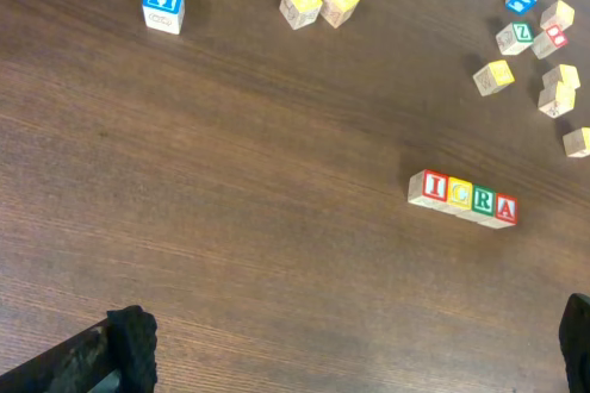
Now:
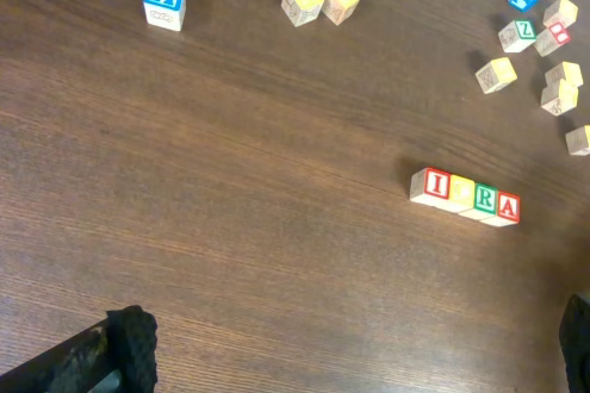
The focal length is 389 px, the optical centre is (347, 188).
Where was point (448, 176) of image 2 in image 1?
[446, 178]
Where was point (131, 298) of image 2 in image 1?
[130, 300]
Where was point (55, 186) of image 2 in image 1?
[54, 189]
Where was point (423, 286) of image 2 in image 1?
[422, 288]
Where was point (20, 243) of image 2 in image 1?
[19, 246]
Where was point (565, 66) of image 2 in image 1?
[562, 68]
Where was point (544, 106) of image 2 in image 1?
[541, 108]
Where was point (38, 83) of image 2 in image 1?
[37, 86]
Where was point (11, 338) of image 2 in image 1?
[9, 341]
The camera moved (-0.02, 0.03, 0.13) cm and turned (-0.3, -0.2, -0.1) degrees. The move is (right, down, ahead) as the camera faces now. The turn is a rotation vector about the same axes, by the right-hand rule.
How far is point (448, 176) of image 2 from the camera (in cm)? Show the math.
Same point in image 1: (446, 178)
Lens distortion: small
Corrected for the turn = (446, 178) rotated by (0.3, 0.2, 0.1) degrees = (447, 176)
Disparity in x = 447 - 448 = -1 px, too small to triangulate
Depth ≈ 41.1 cm
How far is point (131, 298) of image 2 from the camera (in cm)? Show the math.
Same point in image 1: (130, 300)
Lens distortion: small
Corrected for the turn = (130, 300) rotated by (0.3, 0.2, 0.1) degrees = (132, 297)
Disparity in x = 132 - 131 = 1 px, too small to triangulate
Depth ≈ 30.6 cm
